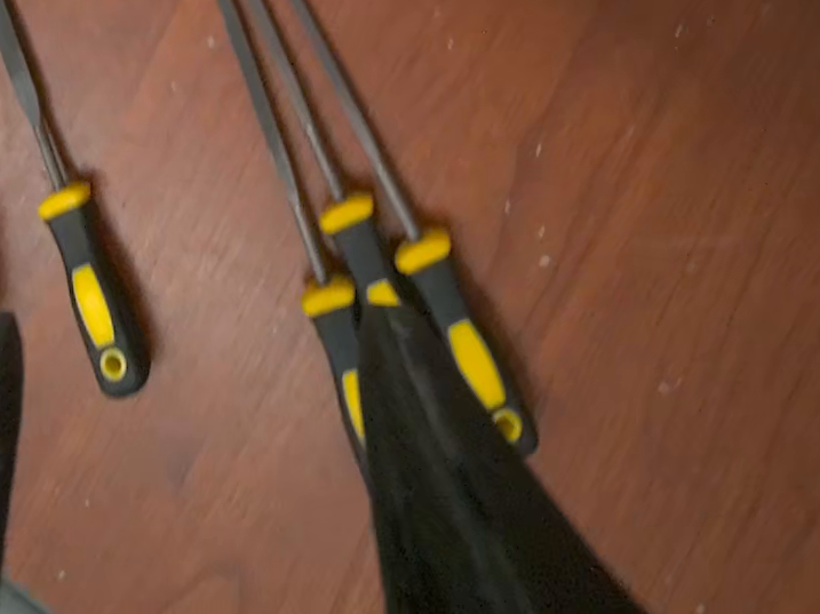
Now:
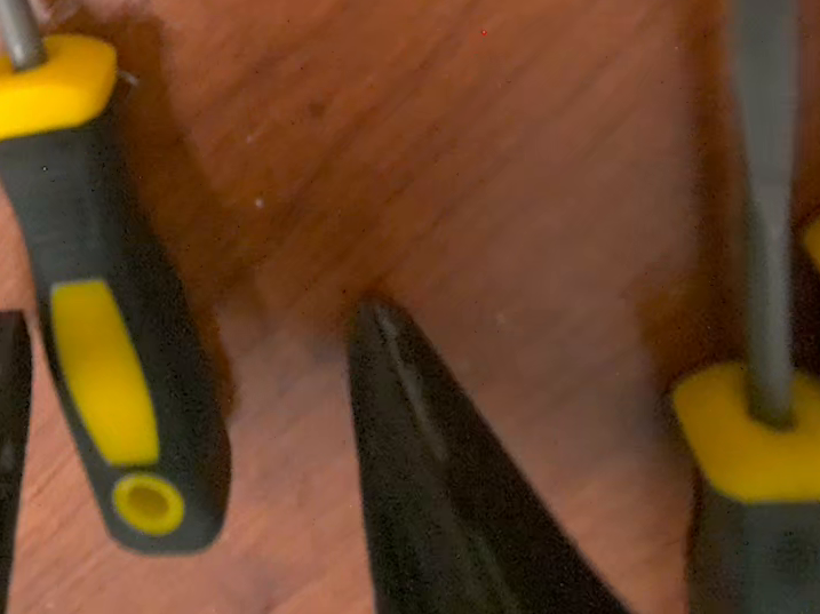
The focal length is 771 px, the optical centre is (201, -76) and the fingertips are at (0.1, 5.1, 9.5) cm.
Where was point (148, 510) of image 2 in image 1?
[113, 368]
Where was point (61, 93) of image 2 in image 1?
[71, 196]
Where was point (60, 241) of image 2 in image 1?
[73, 250]
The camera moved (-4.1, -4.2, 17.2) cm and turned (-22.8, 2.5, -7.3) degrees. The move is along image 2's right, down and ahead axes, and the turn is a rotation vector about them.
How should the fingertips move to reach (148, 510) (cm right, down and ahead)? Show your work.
Match in image 1: (113, 368)
Lens distortion: small
Corrected for the turn = (113, 368) rotated by (22.8, -2.5, 7.3) degrees = (61, 8)
Disparity in y = 8 - 510 = -502 px
Pixels from centre = 8 - (-76) = 84 px
Depth = (focal length · move down - pixels from centre · move ahead) / disparity = (771 · (-4.2) - 84 · 17.2) / (-502) = (-3238.2 - 1444.8) / (-502) = -4683 / (-502) = 9.3 cm
Right of the camera ≈ -0.6 cm
Down from the camera ≈ 6.6 cm
Offset = (right, down, depth) - fingertips = (-0.6, 6.6, 9.3) - (0.1, 5.1, 9.5) = (-0.7, 1.5, -0.2) cm
Would the fingertips close on that exact spot? maybe
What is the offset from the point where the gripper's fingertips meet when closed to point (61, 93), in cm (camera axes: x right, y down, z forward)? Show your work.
Match in image 1: (71, 196)
Lens distortion: small, but non-square pixels can throw off triangulation
Estimated depth ≈ 7.8 cm
Right of the camera = (x - centre x) · depth / focal length = (61 - 201) · 7.8 / 771 = -1.4 cm
Down from the camera = (y - centre y) · depth / focal length = (93 - (-76)) · 7.8 / 771 = 1.7 cm
Offset = (right, down, depth) - fingertips = (-1.4, 1.7, 7.8) - (0.1, 5.1, 9.5) = (-1.5, -3.4, -1.7) cm
Would the fingertips close on that exact spot? no
